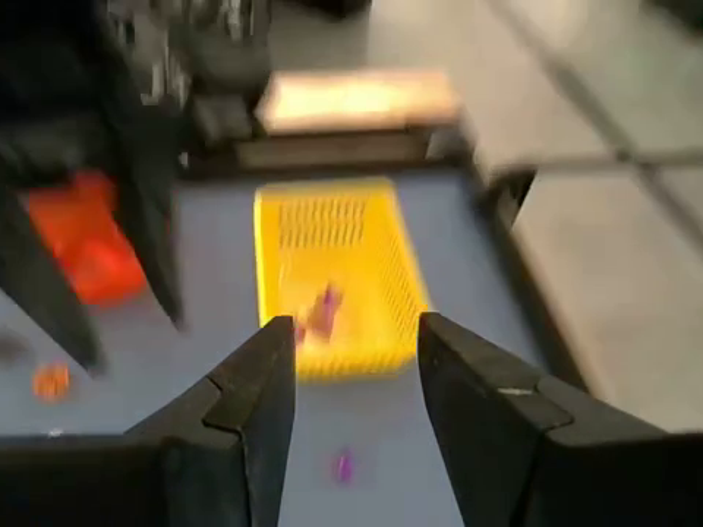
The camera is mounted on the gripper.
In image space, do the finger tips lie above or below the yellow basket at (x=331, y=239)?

In the shot, the finger tips are below the yellow basket at (x=331, y=239).

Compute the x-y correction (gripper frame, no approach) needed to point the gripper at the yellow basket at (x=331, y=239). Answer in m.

You'd move 0.011 m to the right and 0.074 m down.

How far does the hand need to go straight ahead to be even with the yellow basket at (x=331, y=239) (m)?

0.308 m along the approach axis.

